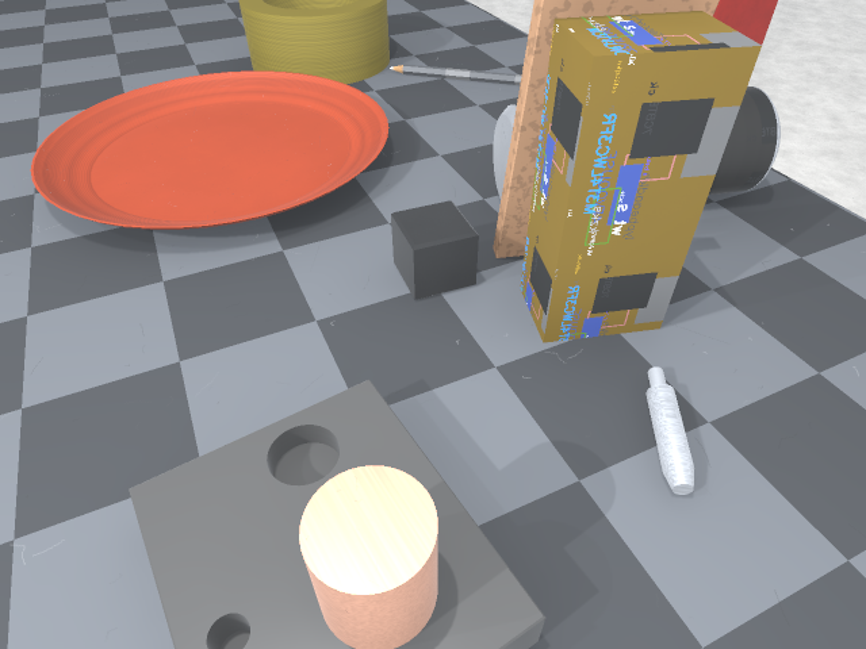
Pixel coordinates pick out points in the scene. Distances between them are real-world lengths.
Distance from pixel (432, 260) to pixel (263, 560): 0.134 m
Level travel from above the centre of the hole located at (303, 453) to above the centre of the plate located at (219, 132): 0.237 m
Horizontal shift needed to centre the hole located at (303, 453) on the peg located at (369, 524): 0.048 m
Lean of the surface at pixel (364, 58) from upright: 0°
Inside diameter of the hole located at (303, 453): 0.022 m
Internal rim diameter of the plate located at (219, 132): 0.194 m
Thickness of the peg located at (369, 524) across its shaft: 0.030 m
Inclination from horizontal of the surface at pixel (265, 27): 90°
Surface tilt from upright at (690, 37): 90°
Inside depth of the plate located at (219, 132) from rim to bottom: 0.012 m
